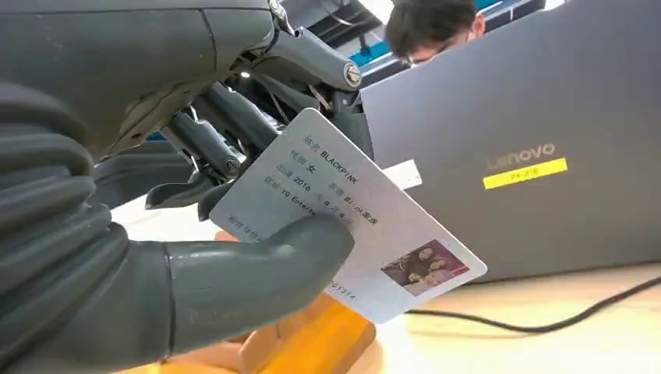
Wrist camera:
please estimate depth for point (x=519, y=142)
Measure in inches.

13.5 in

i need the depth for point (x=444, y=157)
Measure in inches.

14.6 in

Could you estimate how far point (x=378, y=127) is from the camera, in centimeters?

39.8 cm

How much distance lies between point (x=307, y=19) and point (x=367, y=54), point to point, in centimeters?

97.3 cm

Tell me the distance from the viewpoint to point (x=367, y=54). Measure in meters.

4.131 m

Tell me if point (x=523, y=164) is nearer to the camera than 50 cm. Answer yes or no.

yes

